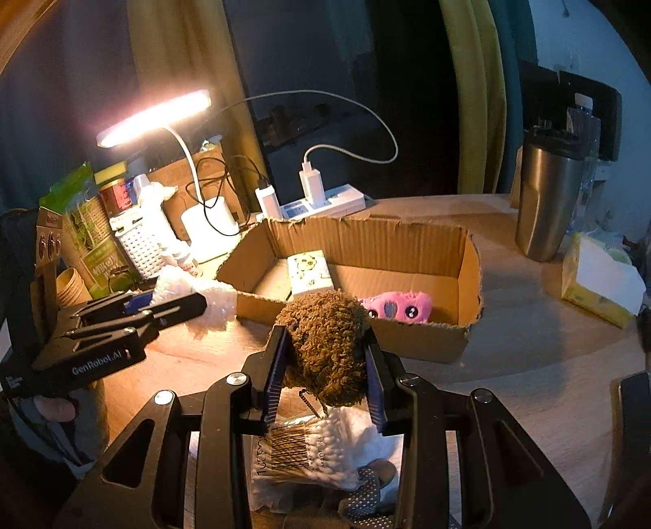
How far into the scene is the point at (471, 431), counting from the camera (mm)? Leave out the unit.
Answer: 54
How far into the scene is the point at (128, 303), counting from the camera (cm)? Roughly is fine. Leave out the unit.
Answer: 16
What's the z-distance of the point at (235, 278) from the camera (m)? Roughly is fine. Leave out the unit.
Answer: 0.29
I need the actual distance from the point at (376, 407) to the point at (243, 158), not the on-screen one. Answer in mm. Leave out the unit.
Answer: 545
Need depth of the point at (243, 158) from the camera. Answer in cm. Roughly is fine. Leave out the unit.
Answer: 50
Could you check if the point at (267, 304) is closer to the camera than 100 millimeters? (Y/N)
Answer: N
